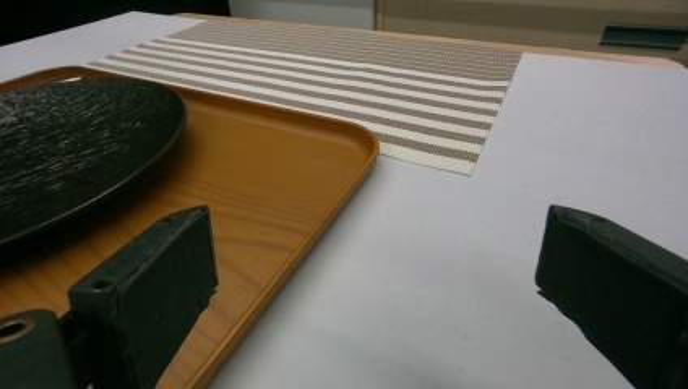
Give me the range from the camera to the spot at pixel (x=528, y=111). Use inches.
10.9 inches
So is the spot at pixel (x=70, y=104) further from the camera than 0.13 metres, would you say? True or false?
true
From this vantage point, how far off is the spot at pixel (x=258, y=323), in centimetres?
14.6 centimetres
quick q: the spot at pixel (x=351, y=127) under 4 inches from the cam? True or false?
false
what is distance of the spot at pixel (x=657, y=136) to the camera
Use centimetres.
24.1 centimetres
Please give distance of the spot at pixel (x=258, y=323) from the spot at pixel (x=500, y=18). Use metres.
1.454 metres
